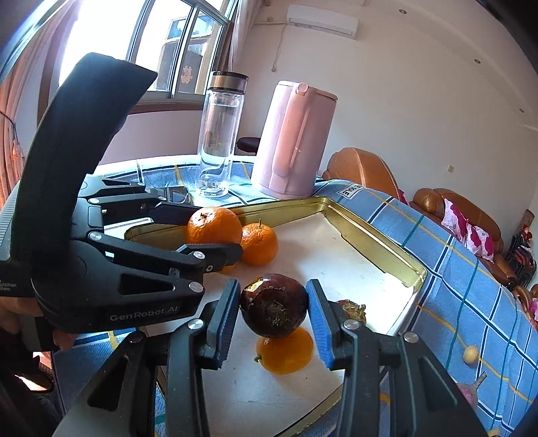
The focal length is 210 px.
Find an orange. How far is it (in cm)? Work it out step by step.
Location: (258, 241)
Edges: (258, 223), (260, 265)
Span in the image = sqrt((260 - 258)**2 + (265 - 223)**2) = 42 px
Actual span ~ 4.4 cm
Distance from the camera = focal length * actual span / span in the image = 210 * 4.4 / 42 = 22.0 cm
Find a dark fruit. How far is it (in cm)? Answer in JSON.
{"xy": [275, 301], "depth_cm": 10.6}
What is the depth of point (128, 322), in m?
0.064
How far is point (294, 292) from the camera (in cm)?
10.8
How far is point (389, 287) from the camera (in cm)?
23.0
